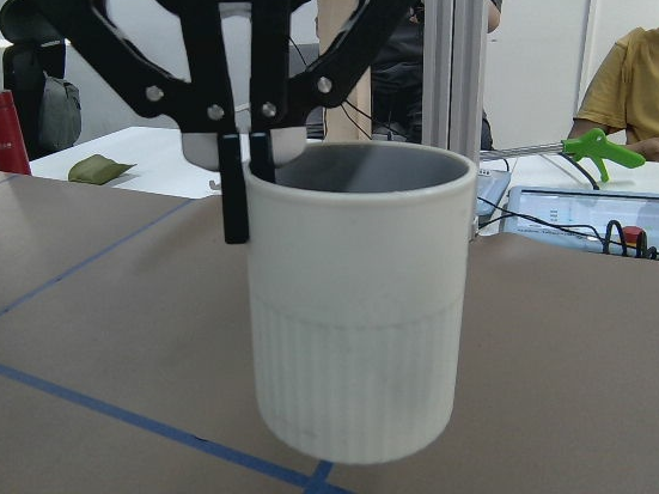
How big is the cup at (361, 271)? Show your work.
Actual size ~ 12.2 cm
Edge pixels: (361, 142), (361, 463)
Size in the image = 463 - 142 = 321 px
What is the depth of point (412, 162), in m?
0.22
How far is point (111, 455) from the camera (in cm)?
39.2
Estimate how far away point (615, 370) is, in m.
0.44
